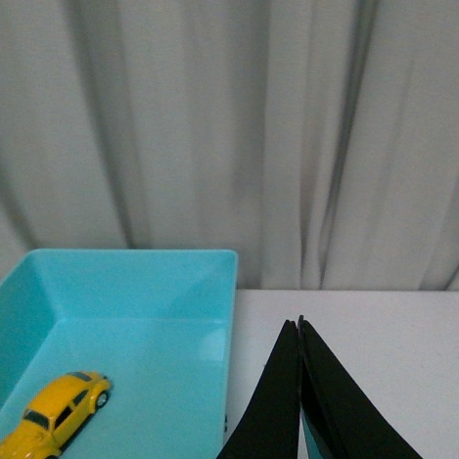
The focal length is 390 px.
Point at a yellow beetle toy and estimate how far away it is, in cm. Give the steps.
Location: (52, 418)
Edge pixels: (29, 404), (72, 440)
Apparent size = √((72 − 29)² + (440 − 404)²) = 56 px
Physical size ≈ 5.0 cm
Distance = focal length × physical size / apparent size = 390 × 5.0 / 56 = 34.8 cm
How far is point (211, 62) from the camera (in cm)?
37.9
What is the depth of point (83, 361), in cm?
43.9
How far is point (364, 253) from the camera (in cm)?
49.8
